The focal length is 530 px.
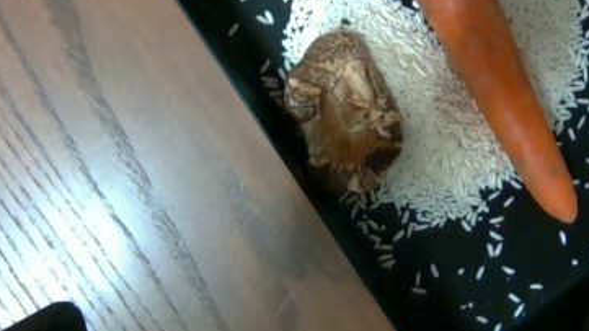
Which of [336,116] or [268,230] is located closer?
[336,116]

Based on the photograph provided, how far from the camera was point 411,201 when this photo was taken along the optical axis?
236 mm

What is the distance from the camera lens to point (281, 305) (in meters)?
0.24

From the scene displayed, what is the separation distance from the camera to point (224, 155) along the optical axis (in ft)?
0.77

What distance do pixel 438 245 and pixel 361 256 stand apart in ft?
0.12

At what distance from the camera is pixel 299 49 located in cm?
22.6

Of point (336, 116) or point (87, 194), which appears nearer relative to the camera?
point (336, 116)

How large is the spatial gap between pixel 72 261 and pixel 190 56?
0.10 metres

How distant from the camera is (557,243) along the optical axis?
242 millimetres

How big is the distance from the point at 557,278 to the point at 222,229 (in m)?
0.16

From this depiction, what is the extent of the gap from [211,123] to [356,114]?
64mm

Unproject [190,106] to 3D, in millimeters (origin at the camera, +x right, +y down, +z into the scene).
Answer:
(-44, -25, 230)

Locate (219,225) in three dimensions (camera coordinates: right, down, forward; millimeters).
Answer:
(-32, 26, 236)

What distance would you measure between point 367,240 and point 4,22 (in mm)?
178

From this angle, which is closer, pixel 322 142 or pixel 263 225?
pixel 322 142

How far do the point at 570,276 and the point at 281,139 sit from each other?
0.15 meters

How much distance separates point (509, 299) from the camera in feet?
0.80

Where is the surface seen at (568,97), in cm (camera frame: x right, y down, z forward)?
(12.8, -3.2, 23.5)

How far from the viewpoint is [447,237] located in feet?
0.78

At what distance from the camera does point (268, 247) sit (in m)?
0.24

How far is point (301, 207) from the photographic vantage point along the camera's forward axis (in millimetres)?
237
